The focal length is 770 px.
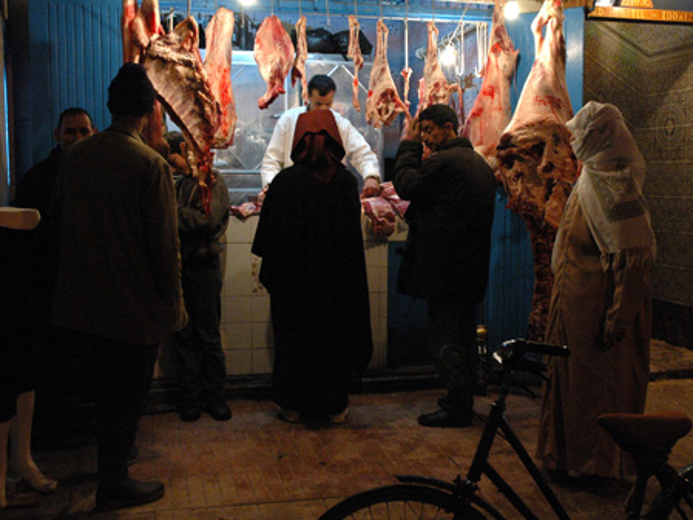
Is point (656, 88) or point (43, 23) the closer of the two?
point (43, 23)

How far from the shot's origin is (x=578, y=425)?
4314mm

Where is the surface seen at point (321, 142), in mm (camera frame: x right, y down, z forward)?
(-175, -830, 5418)

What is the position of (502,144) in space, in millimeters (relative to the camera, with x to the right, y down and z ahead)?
(1224, -909, 6009)

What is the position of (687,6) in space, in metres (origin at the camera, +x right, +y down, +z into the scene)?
(3.38, -2.50, 7.57)

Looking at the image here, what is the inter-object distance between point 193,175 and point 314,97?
49.6 inches

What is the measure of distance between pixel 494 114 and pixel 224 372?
3.10m

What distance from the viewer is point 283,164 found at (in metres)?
6.44

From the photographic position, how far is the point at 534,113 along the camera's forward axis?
5974mm

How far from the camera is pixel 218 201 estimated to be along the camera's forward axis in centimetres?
562

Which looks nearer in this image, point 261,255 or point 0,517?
point 0,517

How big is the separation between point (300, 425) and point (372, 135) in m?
4.06

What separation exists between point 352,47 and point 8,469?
4200mm

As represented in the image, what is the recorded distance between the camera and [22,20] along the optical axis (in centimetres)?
566

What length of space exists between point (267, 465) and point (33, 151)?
9.49 ft

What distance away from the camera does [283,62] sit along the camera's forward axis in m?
6.07

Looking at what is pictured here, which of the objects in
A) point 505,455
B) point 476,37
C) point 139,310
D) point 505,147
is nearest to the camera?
point 139,310

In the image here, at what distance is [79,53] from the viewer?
568 centimetres

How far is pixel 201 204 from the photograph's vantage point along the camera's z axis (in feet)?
18.2

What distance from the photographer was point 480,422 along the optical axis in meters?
5.73

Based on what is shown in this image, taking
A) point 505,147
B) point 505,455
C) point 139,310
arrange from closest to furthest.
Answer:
point 139,310 < point 505,455 < point 505,147

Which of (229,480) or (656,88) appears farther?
(656,88)

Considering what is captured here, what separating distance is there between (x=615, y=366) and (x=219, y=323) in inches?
120
